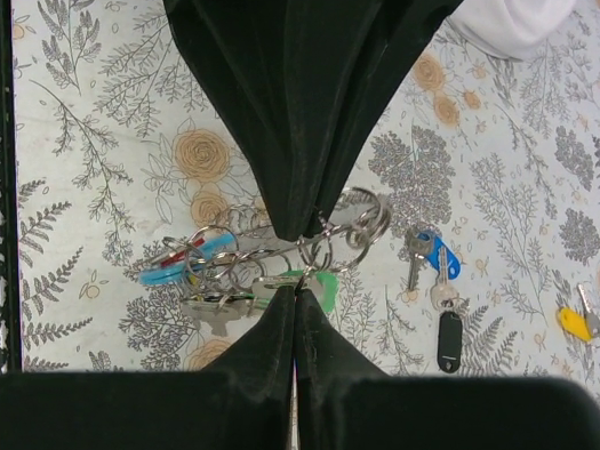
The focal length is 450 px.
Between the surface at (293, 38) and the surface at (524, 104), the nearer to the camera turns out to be the surface at (293, 38).
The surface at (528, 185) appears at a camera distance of 17.3 inches.
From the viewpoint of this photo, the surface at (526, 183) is 17.2 inches away.
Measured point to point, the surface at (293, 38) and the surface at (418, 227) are 11.9 inches apart.
